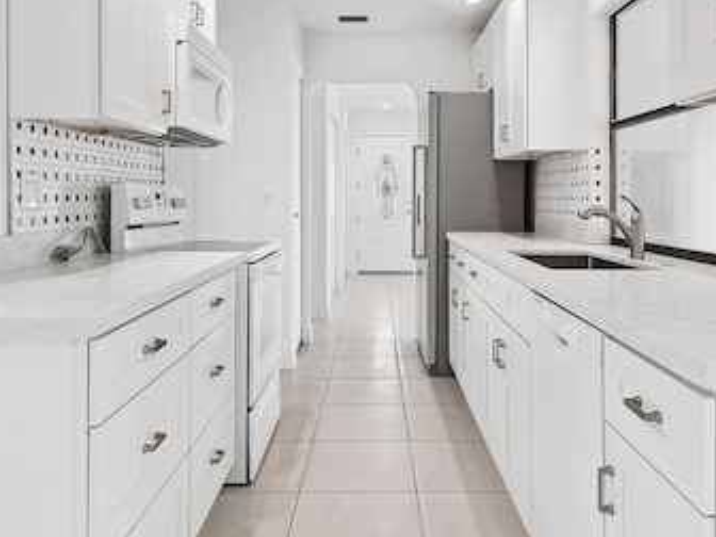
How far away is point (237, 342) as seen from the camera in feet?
8.89

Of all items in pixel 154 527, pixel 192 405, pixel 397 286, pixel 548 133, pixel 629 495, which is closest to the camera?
pixel 629 495

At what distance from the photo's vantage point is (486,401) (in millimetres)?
2926

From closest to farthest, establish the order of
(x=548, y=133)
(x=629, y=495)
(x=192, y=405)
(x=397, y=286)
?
(x=629, y=495) → (x=192, y=405) → (x=548, y=133) → (x=397, y=286)

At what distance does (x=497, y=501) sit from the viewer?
2619 mm

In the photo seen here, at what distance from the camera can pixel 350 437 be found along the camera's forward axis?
3.28 metres

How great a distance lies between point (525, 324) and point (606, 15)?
1.94 metres

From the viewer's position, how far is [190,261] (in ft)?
7.91

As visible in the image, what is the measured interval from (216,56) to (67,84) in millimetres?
1161

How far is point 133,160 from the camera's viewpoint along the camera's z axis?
127 inches

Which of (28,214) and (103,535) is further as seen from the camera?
(28,214)

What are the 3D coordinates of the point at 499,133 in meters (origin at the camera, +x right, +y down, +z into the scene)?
(0.89, -0.86, 4.10)

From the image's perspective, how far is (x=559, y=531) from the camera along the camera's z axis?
70.0 inches

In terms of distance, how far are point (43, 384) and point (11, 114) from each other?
1.12 meters

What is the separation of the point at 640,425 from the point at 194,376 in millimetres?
1341

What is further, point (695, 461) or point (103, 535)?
point (103, 535)

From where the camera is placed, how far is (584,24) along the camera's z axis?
10.9 ft

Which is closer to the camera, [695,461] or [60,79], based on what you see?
[695,461]

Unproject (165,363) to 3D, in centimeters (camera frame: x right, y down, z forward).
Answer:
(-50, 23, 181)

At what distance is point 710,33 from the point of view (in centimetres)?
142

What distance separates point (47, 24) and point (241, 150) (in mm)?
2589

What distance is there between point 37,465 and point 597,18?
313cm

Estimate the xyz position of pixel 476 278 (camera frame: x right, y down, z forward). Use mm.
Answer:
(577, 32, 3250)
